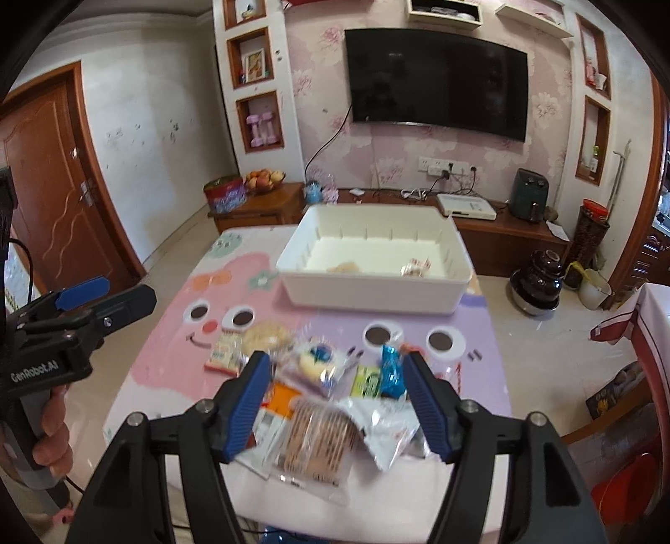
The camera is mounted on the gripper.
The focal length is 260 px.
From this vantage point, how far off is the white bin seen at (369, 299) (centimetres)? A rough figure will do. 41
If I drew a straight line from the dark pot seen at (535, 285) to the white bin seen at (369, 299), how long would it be (centimetres)? A rough figure will do. 123
How far does the camera sit from the surface at (415, 186) (centimetres)? A rough figure will do. 154
Depth to the dark pot seen at (535, 285), please. Give it in centimetres. A rough figure will do. 108
From this vantage point, how far off is the blue packet seen at (391, 372) (centimetres)? A rough figure will do. 31
What distance separates the round rice cracker seen at (265, 334) from the green packet seen at (366, 381) (centimetres)? A rough figure will do. 16
Does the round rice cracker seen at (265, 334) lie farther from the camera than the surface at (303, 487)? Yes or no? Yes
Hey, which is nearer the camera, the surface at (254, 173) or the green packet seen at (366, 381)? green packet seen at (366, 381)
